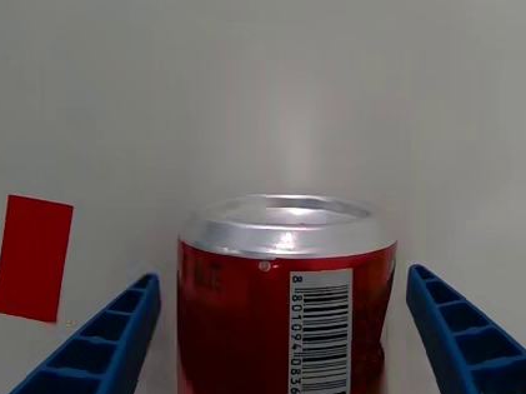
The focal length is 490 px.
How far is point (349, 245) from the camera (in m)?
0.10
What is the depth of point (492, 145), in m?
0.15
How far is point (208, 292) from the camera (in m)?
0.10
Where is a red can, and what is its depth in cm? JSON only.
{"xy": [287, 365], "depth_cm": 9.5}
